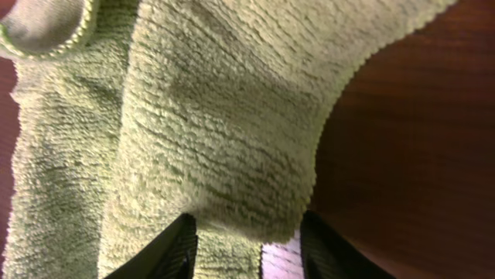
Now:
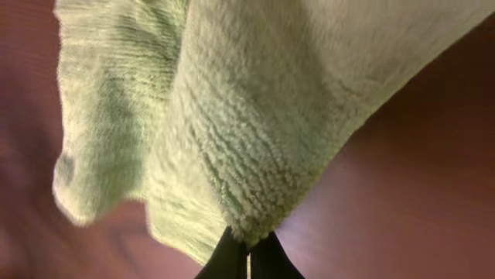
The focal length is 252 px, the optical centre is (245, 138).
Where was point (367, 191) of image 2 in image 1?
out of view
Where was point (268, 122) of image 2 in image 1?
moved
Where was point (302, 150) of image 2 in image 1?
moved
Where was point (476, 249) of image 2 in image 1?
out of view
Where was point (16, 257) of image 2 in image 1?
out of view
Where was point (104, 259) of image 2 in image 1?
out of view
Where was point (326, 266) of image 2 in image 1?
out of view
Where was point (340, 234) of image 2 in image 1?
out of view
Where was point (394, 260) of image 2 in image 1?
out of view
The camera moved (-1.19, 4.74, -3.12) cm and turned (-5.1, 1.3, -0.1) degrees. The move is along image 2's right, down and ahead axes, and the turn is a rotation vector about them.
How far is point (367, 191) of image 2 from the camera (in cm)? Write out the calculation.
Same point in image 1: out of view, so can't triangulate
Depth ~ 13.5 cm
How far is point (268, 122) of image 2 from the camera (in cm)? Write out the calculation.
Same point in image 1: it moved, so can't triangulate
Depth ~ 11.3 cm
